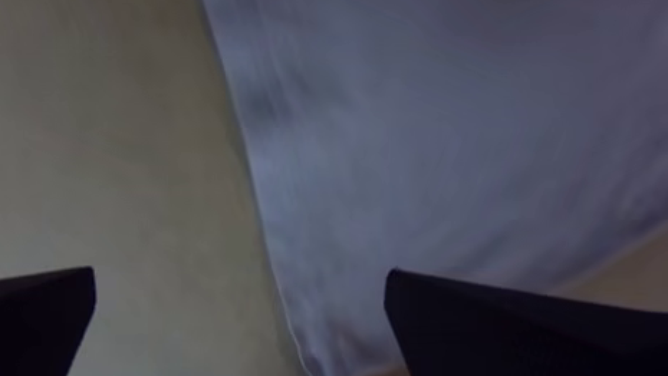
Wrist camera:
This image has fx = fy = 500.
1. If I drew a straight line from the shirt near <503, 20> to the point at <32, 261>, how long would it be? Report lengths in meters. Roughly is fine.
0.23 meters
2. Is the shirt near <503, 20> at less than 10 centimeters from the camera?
no
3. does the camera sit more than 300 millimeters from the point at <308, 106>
no
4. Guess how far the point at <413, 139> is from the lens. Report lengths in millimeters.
208 millimeters
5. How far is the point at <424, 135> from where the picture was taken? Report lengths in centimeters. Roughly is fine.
21 centimeters
